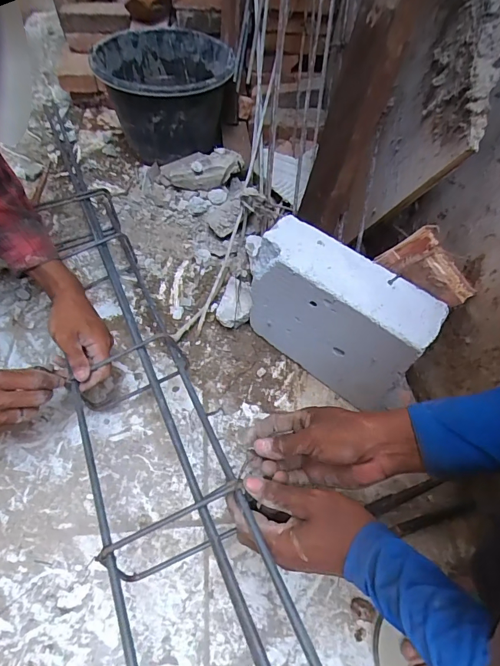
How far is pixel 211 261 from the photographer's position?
73.9 cm

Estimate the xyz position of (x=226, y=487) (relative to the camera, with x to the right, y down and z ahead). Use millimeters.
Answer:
(-23, 146, 380)

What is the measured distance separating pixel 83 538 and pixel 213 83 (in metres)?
0.788

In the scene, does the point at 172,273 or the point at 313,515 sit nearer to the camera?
the point at 313,515

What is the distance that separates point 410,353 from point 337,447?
0.463ft

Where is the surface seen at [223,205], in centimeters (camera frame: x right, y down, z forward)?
(-5.2, -25.3, 79.6)

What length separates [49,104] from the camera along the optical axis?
1037mm

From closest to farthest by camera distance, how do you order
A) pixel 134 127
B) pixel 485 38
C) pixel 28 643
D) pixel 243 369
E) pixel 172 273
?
pixel 485 38
pixel 28 643
pixel 243 369
pixel 172 273
pixel 134 127

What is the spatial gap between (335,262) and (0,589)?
536 mm

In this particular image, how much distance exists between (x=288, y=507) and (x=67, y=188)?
78.8 cm

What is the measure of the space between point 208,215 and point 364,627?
68.8 centimetres

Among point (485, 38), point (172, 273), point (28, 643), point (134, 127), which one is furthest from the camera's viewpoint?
point (134, 127)

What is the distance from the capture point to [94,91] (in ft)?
3.217

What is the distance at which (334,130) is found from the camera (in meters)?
0.501

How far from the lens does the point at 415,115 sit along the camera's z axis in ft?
1.542

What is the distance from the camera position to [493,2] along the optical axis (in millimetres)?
344

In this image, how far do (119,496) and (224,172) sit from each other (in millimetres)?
629

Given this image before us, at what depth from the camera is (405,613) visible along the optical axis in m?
0.291

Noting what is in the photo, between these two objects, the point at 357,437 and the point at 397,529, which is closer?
the point at 357,437

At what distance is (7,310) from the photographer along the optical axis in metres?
0.668

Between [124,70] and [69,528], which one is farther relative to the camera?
[124,70]

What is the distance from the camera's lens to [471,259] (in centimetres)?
44.6

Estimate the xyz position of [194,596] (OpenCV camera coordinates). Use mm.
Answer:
(-63, 299, 457)
